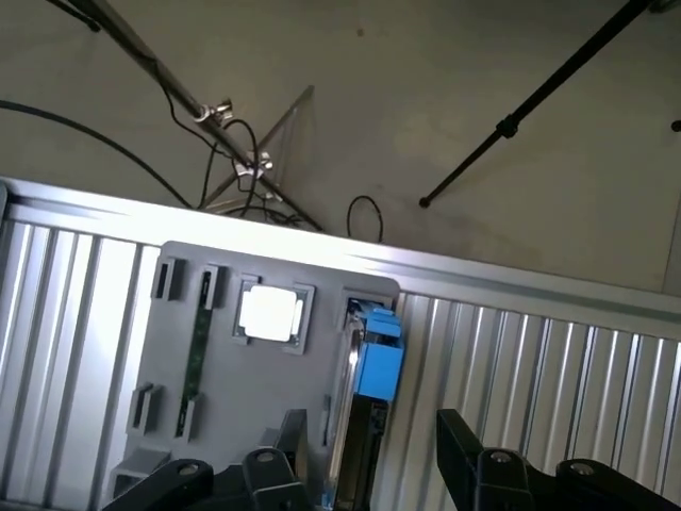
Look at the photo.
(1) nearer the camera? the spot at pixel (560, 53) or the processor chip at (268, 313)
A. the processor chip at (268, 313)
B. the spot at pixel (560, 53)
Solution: A
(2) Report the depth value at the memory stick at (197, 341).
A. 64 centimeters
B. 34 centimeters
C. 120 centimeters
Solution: B
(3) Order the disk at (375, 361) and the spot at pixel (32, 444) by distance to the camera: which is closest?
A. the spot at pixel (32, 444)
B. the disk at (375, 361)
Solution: B
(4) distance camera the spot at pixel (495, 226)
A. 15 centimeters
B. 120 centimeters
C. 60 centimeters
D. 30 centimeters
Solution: B
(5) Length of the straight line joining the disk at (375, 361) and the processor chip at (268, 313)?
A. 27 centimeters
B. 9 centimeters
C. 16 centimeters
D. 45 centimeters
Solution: C
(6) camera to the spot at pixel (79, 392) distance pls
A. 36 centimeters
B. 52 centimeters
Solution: A
